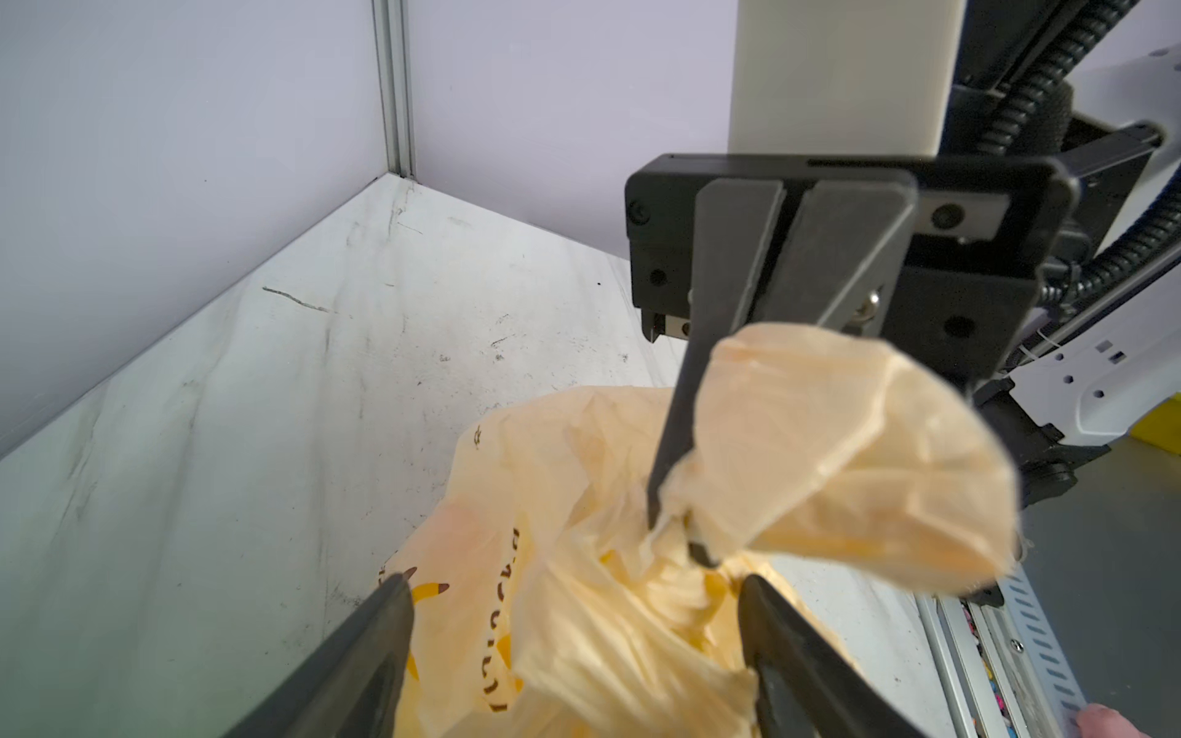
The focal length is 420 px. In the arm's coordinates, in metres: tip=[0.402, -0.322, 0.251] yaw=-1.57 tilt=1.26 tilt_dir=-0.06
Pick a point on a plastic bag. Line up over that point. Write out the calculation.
Plastic bag: at (609, 667)
Spot straight below the gripper: (505, 734)
Error right in the image ≈ 0.005 m
Error up in the image ≈ -0.013 m (as if seen from straight overhead; perspective puts the point's pixel above the landing spot)
Image right, in the arm's axes = (cos(yaw), sin(yaw)) = (cos(-1.57), sin(-1.57)) = (0.001, -1.000)
Image up, in the arm's axes = (-sin(yaw), cos(yaw)) = (1.000, 0.001)
Move = error right × image right + error up × image up = 0.005 × (0.001, -1.000) + (-0.013) × (1.000, 0.001) = (-0.013, -0.005) m
Target = tip + move = (0.402, -0.322) + (-0.013, -0.005) = (0.389, -0.327) m
Length of the move = √((-0.013)² + (-0.005)²) = 0.014 m
Already lined up (within 0.02 m)? 0.014 < 0.02, so yes
